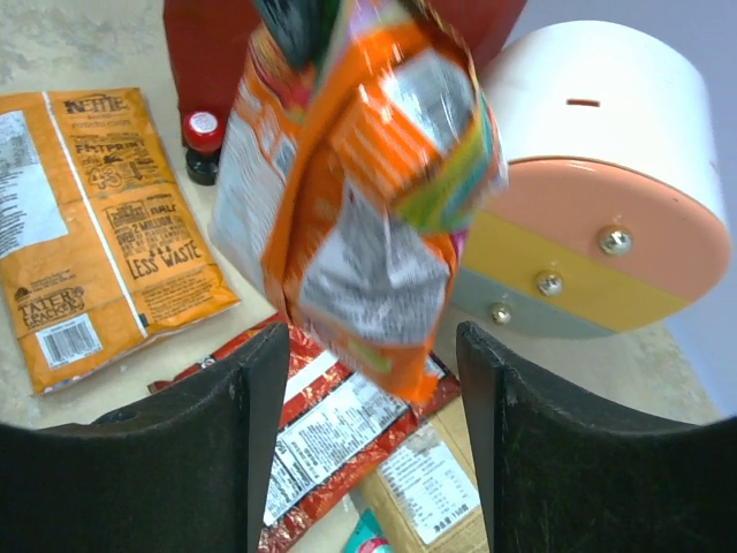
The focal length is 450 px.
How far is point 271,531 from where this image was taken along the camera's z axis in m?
0.350

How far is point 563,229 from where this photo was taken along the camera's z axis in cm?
33.2

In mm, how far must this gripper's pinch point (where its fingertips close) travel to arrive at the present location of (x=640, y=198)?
233

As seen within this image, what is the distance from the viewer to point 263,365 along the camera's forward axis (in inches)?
4.48

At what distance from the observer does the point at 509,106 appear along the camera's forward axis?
0.347 metres

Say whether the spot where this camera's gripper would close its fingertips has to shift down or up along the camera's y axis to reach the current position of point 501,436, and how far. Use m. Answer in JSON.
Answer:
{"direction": "down", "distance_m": 0.017}

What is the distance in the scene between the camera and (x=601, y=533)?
0.061 metres

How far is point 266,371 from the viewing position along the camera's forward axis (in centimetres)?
11.8

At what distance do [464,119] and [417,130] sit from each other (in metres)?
0.012

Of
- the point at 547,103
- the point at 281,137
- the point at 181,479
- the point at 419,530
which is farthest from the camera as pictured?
the point at 419,530

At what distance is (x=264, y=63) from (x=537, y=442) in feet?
0.442

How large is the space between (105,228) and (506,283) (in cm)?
36.2

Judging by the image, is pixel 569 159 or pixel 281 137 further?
pixel 569 159

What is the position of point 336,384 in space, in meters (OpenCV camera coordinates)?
(-0.035, 0.090, 0.402)

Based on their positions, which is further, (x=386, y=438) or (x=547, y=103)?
(x=386, y=438)

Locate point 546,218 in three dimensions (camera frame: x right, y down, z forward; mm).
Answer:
(124, -47, 328)

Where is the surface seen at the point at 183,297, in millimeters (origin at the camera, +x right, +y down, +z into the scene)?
(-172, 14, 401)

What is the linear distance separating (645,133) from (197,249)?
0.376 meters

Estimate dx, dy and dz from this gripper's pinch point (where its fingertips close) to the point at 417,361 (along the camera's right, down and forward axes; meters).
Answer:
(0.015, 0.011, 0.005)

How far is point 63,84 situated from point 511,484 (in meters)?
0.583

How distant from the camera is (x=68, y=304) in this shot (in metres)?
0.376

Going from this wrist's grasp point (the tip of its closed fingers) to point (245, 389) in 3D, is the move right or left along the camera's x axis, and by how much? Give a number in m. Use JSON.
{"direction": "left", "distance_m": 0.027}

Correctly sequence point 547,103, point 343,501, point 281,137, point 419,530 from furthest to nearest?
1. point 343,501
2. point 419,530
3. point 547,103
4. point 281,137

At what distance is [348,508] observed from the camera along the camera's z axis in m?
0.393

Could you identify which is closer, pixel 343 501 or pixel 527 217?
pixel 527 217

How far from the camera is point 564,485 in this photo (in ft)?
0.213
